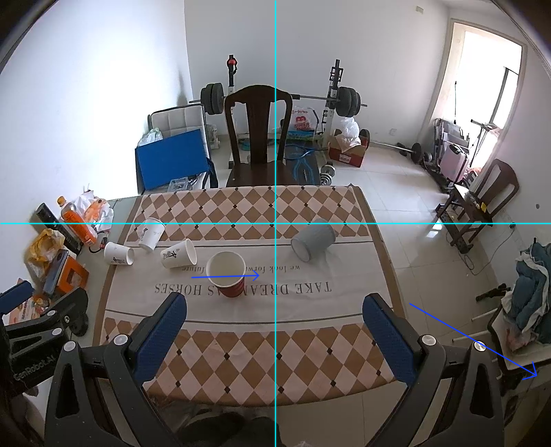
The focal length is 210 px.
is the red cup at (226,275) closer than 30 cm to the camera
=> No
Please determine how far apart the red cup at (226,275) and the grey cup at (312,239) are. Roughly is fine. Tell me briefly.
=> They're about 23 cm apart.
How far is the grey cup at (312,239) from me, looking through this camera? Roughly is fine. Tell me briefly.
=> The camera is 54 cm from the grey cup at (312,239).
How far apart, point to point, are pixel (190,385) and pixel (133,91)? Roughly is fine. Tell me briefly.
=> Roughly 145 cm in a straight line.
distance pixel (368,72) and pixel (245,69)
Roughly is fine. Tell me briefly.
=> About 136 cm.
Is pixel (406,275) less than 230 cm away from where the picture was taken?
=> Yes
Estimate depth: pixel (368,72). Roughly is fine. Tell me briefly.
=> Maybe 169 cm.
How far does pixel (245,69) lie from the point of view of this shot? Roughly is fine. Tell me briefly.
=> About 171 cm.
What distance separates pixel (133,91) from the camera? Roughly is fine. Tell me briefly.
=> Somewhere near 85 cm.
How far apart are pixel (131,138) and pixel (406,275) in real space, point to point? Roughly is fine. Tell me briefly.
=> They're about 210 cm apart.
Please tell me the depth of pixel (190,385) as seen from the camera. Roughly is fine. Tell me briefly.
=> I'd estimate 37 cm.
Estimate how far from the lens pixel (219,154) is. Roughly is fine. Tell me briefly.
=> Around 223 cm.
